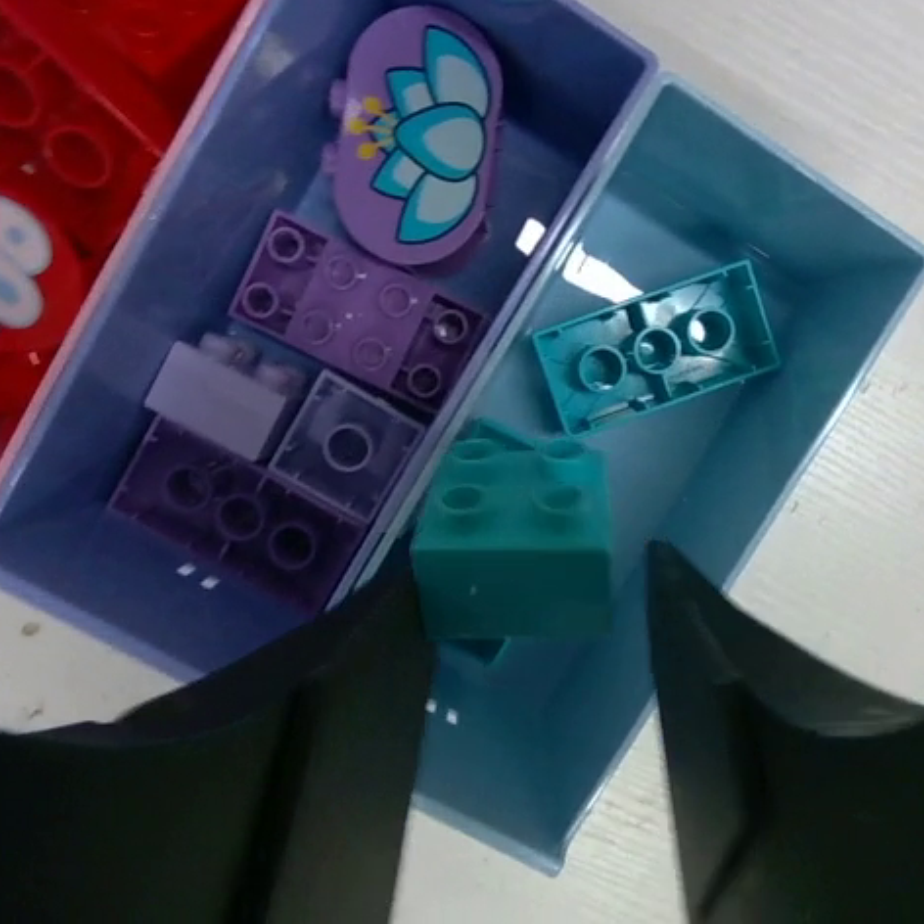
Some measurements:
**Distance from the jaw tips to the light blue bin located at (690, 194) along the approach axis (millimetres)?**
109mm

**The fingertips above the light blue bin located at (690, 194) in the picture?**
no

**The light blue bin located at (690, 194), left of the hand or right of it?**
right

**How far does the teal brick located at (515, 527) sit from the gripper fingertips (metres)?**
0.021m

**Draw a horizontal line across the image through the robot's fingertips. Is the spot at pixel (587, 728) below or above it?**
below

